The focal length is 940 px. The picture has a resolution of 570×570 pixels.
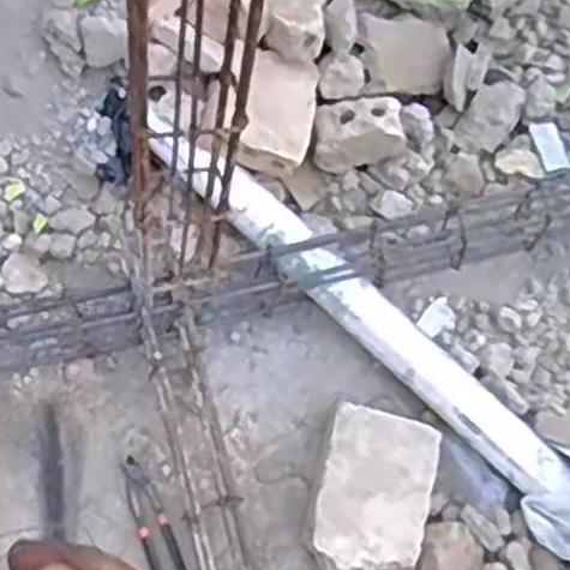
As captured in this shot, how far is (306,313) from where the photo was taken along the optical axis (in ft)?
4.86

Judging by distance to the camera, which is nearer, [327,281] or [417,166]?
[327,281]

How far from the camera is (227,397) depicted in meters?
1.40

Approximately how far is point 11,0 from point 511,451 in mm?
996

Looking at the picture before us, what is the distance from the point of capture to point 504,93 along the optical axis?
1539mm

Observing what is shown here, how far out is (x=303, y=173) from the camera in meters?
1.52

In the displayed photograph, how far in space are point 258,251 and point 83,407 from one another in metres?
0.35

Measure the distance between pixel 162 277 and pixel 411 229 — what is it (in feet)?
1.33

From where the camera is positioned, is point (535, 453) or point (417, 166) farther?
point (417, 166)

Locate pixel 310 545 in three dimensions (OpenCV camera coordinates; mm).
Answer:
(34, 367, 1358)

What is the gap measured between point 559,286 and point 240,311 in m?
0.51

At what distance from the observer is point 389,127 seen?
144.7 cm

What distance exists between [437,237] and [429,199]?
86 millimetres

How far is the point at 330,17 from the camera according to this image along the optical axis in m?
1.42

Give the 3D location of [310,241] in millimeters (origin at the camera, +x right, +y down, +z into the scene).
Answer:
(37, -64, 1400)

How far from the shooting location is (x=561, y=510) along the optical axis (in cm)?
132.8

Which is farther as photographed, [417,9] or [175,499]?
[417,9]

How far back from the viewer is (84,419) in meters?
1.38

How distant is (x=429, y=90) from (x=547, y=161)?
242 millimetres

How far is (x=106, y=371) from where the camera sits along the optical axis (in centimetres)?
139.0

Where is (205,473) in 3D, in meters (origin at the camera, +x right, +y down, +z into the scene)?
(-0.113, 0.267, 1.345)
